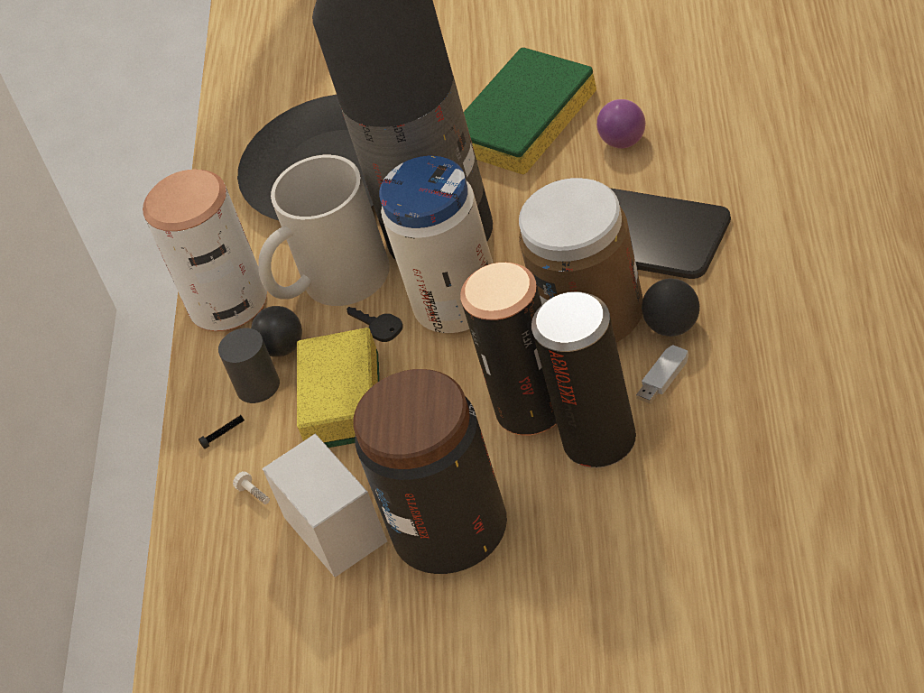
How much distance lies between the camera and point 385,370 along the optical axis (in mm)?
1503

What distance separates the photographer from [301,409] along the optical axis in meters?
1.453

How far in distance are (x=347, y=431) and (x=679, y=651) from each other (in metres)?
0.311

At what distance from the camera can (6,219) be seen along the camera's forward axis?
7.167 feet

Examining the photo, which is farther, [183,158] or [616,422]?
[183,158]

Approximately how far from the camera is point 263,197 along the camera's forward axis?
1647mm

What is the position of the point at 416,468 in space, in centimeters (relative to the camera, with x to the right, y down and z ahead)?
(-3.0, 7.9, 127.8)

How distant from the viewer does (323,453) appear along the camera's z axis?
4.530 ft

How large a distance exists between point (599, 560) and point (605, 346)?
149mm

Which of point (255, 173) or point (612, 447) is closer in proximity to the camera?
point (612, 447)

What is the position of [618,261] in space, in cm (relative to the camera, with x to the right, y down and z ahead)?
(11.2, -6.1, 141.7)

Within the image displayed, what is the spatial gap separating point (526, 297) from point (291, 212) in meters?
0.286

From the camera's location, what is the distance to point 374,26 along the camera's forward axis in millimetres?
1390

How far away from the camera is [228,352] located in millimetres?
1483

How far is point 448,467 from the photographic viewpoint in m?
1.281

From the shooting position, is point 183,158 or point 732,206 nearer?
point 732,206

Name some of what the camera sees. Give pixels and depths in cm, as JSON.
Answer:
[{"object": "jar", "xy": [434, 237], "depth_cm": 143.2}, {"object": "box", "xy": [325, 504], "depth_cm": 134.9}]

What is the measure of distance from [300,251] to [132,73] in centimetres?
140.6
